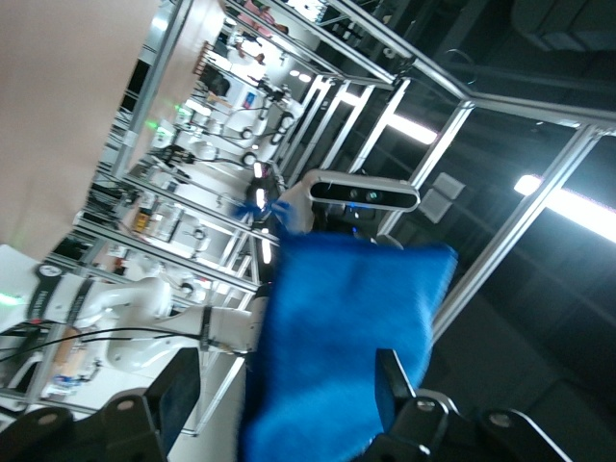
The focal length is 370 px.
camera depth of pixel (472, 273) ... 105.2 cm
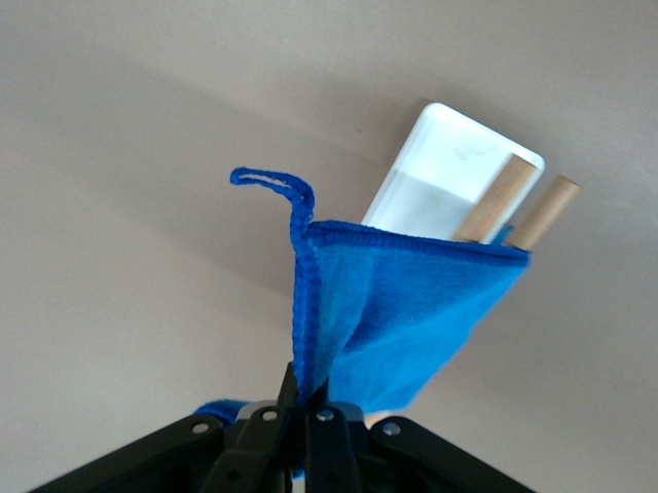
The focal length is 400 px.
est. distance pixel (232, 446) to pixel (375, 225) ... 26.5 cm
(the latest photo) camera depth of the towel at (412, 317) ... 20.5 cm
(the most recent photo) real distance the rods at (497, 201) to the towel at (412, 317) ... 7.4 cm
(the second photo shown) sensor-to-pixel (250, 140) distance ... 33.7 cm
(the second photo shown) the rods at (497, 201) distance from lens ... 20.2 cm
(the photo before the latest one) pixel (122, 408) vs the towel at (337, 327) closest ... pixel (122, 408)
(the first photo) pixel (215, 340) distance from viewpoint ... 82.5 cm
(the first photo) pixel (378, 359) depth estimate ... 14.5 cm
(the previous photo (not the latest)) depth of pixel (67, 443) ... 10.0 cm
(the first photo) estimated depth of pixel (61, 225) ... 122.5 cm
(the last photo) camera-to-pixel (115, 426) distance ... 50.2 cm
